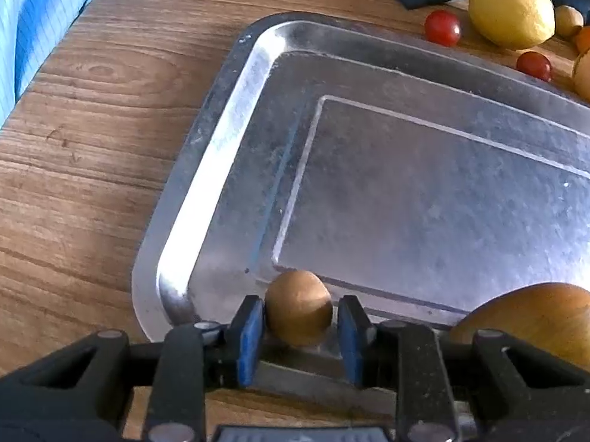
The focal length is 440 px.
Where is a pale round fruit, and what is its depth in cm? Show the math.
Pixel: (298, 311)
Endpoints: (297, 269), (300, 346)
Span in the image = √((300 - 297)² + (346 - 269)²) = 77 px
True span ≈ 2.7 cm
Distance from the camera = focal length · true span / span in the image = 440 · 2.7 / 77 = 15.4 cm
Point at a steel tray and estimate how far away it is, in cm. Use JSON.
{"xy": [434, 180], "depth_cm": 21.8}
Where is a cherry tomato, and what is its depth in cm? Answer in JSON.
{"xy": [441, 26], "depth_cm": 25.6}
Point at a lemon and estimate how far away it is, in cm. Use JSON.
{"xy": [511, 10], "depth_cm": 24.1}
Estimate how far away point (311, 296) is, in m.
0.145
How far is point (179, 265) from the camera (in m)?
0.179
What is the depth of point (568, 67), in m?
0.280
